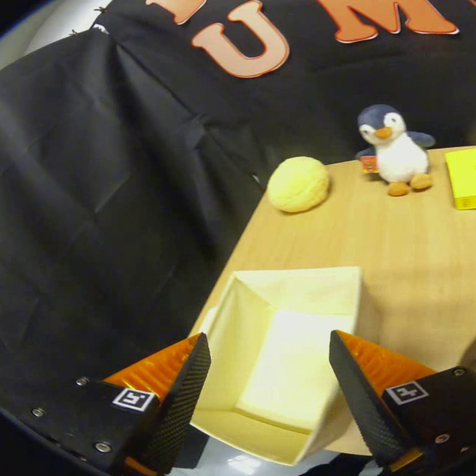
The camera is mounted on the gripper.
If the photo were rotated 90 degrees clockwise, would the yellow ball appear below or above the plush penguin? above
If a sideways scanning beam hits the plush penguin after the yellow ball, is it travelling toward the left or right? right
